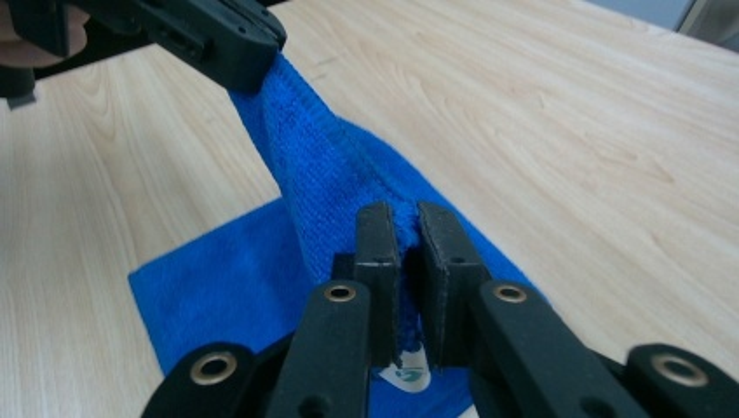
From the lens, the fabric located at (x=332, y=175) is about 11.2 cm away.
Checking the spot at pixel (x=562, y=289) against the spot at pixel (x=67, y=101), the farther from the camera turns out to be the spot at pixel (x=67, y=101).
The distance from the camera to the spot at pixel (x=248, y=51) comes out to 12.1 cm.
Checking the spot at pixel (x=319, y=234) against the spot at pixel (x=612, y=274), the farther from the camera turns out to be the spot at pixel (x=612, y=274).
